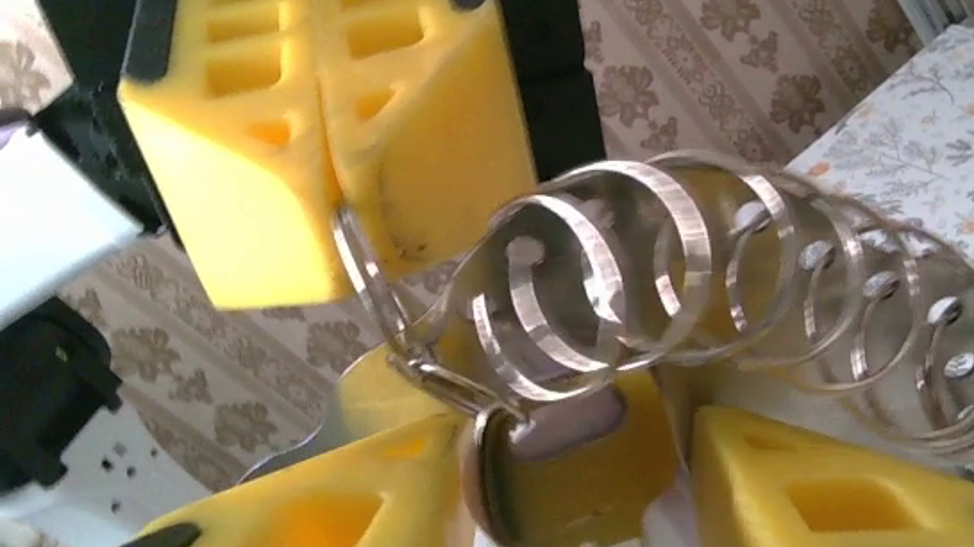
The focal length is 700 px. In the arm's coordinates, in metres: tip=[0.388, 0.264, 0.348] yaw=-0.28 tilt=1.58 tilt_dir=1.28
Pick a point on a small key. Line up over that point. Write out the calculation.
Small key: pixel (576, 497)
Spot straight below the gripper: (585, 440)
Gap right in the image ≈ -0.006 m
Gap up in the image ≈ -0.003 m
Image right, in the arm's axes = (cos(yaw), sin(yaw)) = (cos(-0.28), sin(-0.28)) = (0.961, -0.276)
Image up, in the arm's axes = (-sin(yaw), cos(yaw)) = (0.276, 0.961)
Move = gap right × image right + gap up × image up = -0.006 × (0.961, -0.276) + (-0.003) × (0.276, 0.961) = (-0.007, -0.001) m
Target = tip + move = (0.388, 0.264) + (-0.007, -0.001) = (0.381, 0.263) m
Length of the move = √((-0.007)² + (-0.001)²) = 0.007 m
Lined up already (within 0.02 m)? 0.007 < 0.02, so yes
